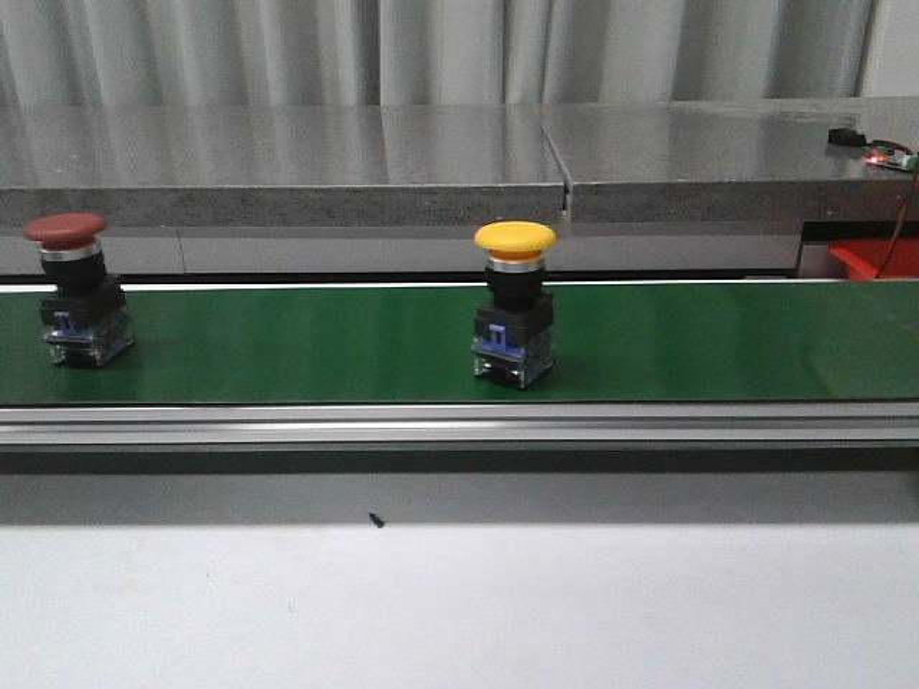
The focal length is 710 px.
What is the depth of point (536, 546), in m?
0.345
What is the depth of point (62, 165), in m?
1.308
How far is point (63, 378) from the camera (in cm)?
36.5
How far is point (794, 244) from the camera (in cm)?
67.1
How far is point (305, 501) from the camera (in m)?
0.378
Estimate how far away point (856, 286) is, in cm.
45.2
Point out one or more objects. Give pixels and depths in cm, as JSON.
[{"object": "red tray", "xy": [862, 254], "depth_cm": 66.1}, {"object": "white curtain", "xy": [55, 53], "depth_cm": 127.1}, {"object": "small green circuit board", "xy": [880, 150], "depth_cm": 66.1}]
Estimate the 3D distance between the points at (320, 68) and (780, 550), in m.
1.220
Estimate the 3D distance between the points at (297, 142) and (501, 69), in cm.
38.8
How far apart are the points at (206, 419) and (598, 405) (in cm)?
19.2
